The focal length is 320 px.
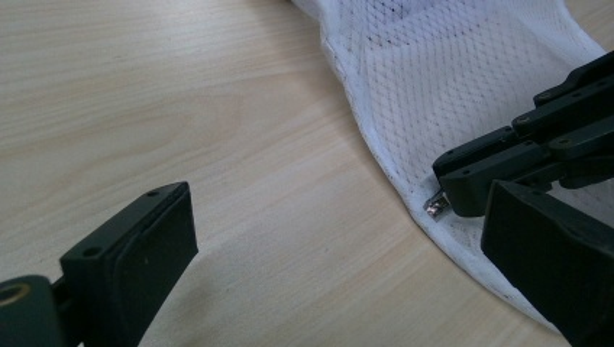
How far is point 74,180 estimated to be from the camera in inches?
5.11

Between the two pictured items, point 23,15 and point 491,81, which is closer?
point 23,15

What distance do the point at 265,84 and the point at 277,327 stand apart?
0.124 m

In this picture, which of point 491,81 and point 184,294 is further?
point 491,81

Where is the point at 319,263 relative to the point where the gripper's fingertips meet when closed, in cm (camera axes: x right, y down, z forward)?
(-0.4, 3.2, 2.5)

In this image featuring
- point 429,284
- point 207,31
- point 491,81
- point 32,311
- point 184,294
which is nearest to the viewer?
point 32,311

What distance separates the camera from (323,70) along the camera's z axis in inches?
7.60

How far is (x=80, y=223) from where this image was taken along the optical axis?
123 mm

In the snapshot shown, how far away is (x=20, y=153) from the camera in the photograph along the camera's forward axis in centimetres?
12.9

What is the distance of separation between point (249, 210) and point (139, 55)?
10.4cm

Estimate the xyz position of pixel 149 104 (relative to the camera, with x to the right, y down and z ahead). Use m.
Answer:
(-0.077, -0.034, 0.154)

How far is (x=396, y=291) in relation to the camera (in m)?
0.142

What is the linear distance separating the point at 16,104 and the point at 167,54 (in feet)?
0.231

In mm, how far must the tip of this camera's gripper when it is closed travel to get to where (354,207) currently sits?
45

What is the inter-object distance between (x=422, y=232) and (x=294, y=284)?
7.1 centimetres

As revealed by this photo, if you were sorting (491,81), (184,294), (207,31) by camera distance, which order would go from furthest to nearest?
(491,81) → (207,31) → (184,294)

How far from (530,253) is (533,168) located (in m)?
0.073

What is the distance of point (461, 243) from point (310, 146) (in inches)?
3.60

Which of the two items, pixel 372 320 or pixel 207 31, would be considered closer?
pixel 372 320

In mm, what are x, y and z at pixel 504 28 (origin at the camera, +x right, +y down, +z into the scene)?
(145, -107, 229)

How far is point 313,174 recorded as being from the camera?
158 millimetres

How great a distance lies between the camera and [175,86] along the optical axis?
0.162m

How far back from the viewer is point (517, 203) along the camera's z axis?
7.9 centimetres

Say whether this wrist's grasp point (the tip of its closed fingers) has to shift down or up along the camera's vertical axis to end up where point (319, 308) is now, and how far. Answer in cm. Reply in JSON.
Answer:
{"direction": "down", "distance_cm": 4.9}

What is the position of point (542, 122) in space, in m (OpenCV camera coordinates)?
(0.108, -0.024, 0.143)

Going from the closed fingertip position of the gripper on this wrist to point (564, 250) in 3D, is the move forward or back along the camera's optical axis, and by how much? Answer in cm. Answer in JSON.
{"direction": "back", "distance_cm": 4.7}

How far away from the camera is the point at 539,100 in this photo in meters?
0.158
